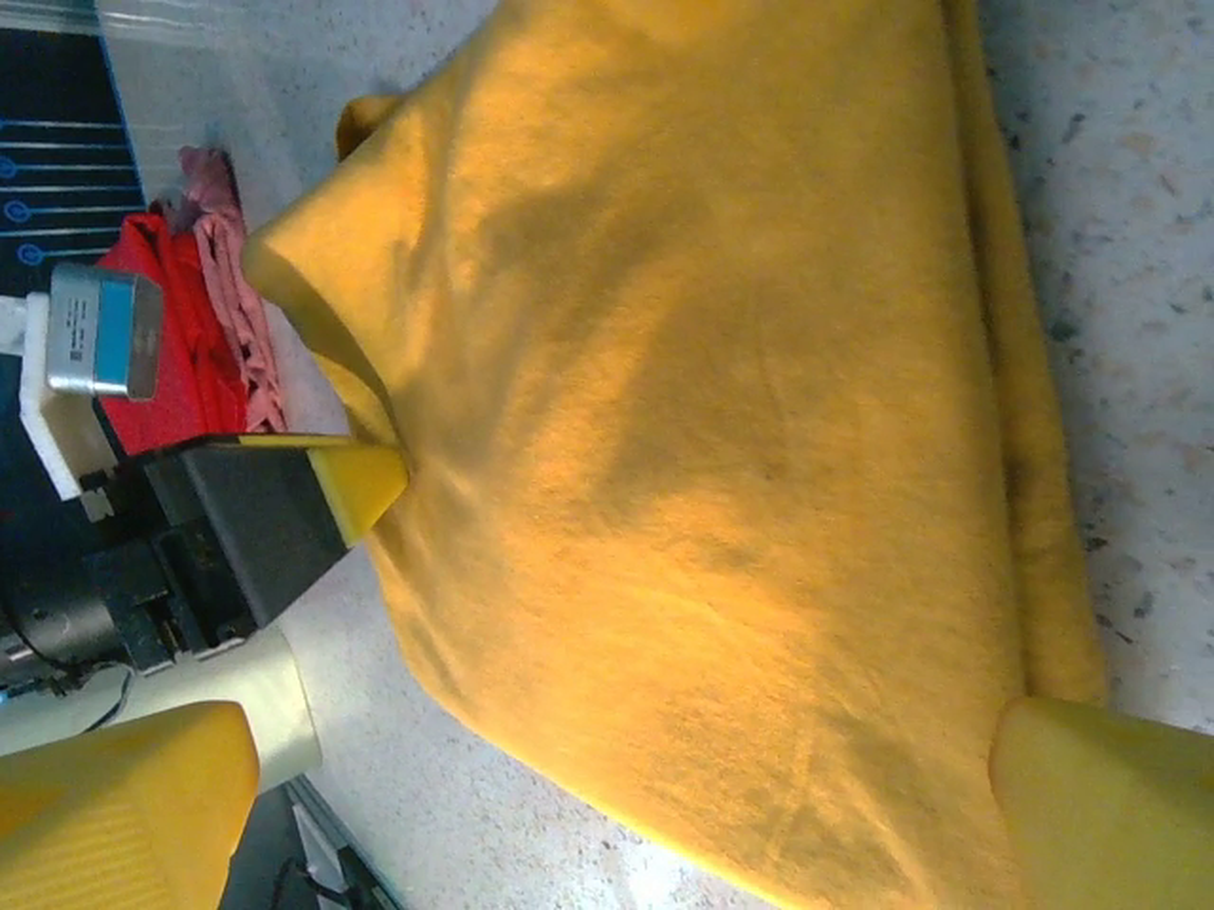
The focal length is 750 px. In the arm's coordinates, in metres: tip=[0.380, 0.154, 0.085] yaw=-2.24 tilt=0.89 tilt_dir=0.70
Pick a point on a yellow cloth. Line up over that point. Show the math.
Yellow cloth: pixel (719, 474)
Spot straight below the gripper: (874, 597)
Gap right in the image ≈ -0.032 m
Gap up in the image ≈ 0.016 m
Image right, in the arm's axes = (cos(yaw), sin(yaw)) = (cos(-2.24), sin(-2.24)) = (-0.620, -0.784)
Image up, in the arm's axes = (-sin(yaw), cos(yaw)) = (0.784, -0.620)
Move = gap right × image right + gap up × image up = -0.032 × (-0.620, -0.784) + 0.016 × (0.784, -0.620) = (0.032, 0.015) m
Goal = tip + move = (0.380, 0.154) + (0.032, 0.015) = (0.412, 0.169) m
Distance to move = √(0.032² + 0.015²) = 0.035 m
Lined up before moving (within 0.02 m)? 0.035 ≥ 0.02, so no
